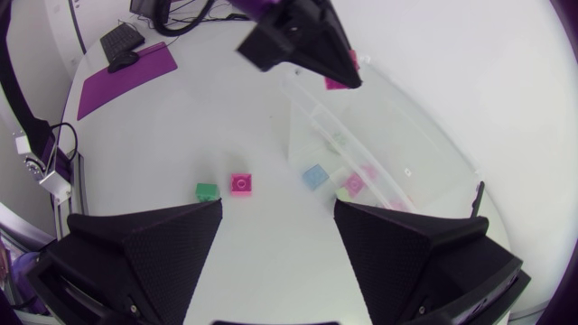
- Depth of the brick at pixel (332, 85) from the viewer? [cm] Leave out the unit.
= 16.8
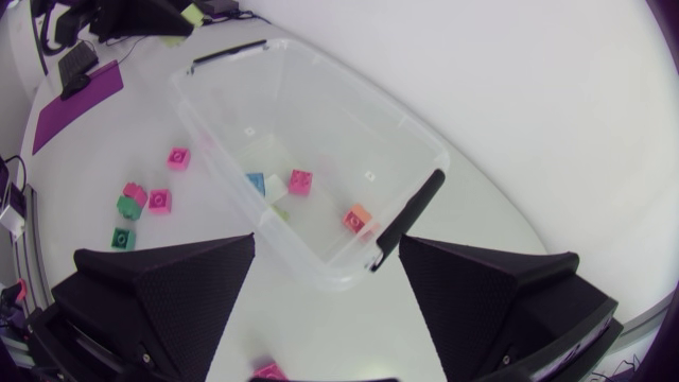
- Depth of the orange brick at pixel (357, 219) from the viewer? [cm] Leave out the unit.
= 33.6
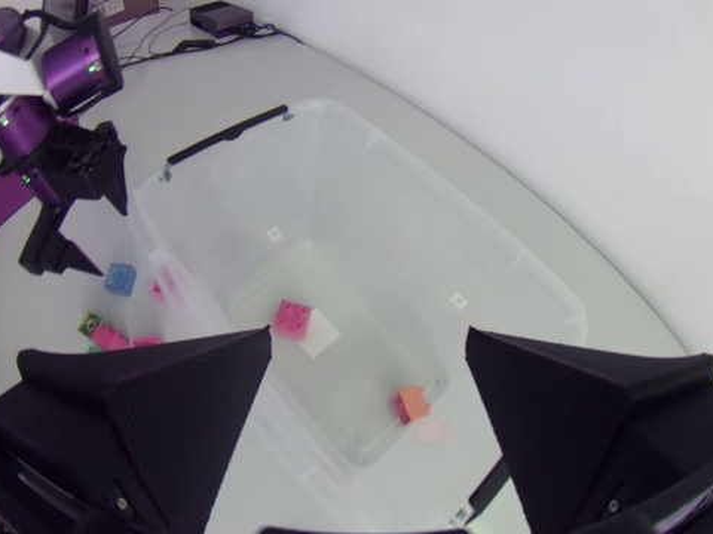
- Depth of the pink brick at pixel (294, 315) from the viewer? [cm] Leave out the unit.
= 33.3
